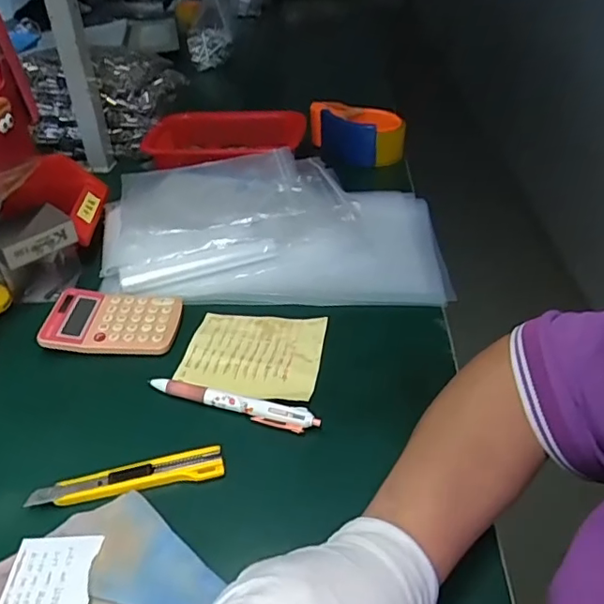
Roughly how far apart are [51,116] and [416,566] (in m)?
0.775

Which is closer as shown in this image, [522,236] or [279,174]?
[279,174]

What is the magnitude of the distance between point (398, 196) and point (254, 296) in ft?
0.808

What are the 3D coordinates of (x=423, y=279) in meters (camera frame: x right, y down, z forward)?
(0.124, -0.023, 0.552)

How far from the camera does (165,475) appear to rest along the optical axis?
0.372 metres

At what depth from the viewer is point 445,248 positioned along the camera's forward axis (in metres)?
1.010

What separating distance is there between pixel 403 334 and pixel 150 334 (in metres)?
0.229

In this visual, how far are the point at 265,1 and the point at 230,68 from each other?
2.247ft

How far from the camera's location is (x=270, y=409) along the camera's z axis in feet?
1.352

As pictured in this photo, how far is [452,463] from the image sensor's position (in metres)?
0.326

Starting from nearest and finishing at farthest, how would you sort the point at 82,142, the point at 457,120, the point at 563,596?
1. the point at 563,596
2. the point at 82,142
3. the point at 457,120

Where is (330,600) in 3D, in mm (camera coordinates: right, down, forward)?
(12, 127, 230)

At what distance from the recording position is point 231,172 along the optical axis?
2.153 ft

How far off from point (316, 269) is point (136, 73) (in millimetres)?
428

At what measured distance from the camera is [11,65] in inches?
18.59

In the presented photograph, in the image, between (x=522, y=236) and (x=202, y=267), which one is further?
(x=522, y=236)

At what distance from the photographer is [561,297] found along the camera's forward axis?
104.9 centimetres

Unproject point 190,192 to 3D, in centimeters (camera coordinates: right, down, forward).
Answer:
(-12.8, -12.6, 62.1)

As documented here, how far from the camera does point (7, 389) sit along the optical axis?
483mm

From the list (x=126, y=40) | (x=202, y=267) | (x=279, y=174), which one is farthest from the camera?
(x=126, y=40)

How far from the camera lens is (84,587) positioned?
319mm

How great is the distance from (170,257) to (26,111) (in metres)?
0.185

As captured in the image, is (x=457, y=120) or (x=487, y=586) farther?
(x=457, y=120)
